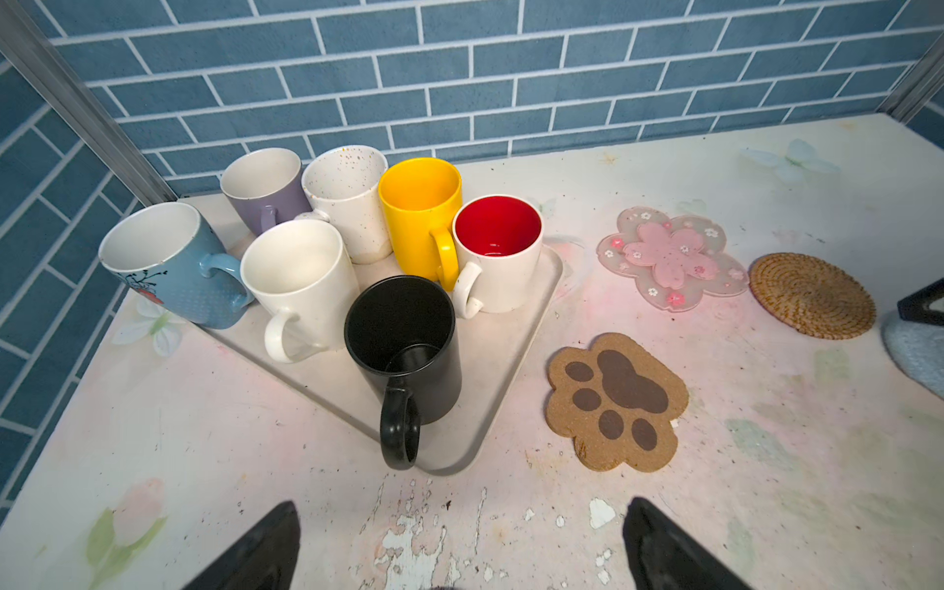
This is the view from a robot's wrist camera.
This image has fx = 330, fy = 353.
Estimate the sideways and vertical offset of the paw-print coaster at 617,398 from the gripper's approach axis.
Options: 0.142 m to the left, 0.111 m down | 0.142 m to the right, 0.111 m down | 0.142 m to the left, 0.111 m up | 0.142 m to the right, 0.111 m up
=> 0.142 m to the right, 0.111 m down
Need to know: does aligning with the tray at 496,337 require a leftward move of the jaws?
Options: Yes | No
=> No
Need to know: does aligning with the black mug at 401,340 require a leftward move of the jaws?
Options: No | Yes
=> Yes
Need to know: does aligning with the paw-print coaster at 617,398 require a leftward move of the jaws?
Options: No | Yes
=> No
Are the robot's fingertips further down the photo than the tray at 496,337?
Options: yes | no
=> yes
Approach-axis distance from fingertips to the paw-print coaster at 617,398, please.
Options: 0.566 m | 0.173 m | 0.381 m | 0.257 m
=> 0.173 m
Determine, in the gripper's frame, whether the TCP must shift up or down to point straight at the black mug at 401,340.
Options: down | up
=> down
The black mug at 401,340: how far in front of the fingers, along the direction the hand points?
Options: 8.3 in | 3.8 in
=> 8.3 in
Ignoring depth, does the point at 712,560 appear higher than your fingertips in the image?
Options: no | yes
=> no
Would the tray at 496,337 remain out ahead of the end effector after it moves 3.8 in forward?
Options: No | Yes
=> Yes
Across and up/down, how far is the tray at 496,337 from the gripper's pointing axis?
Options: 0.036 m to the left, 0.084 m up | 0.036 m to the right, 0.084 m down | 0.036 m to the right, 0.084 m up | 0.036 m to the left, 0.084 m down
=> 0.036 m to the right, 0.084 m down
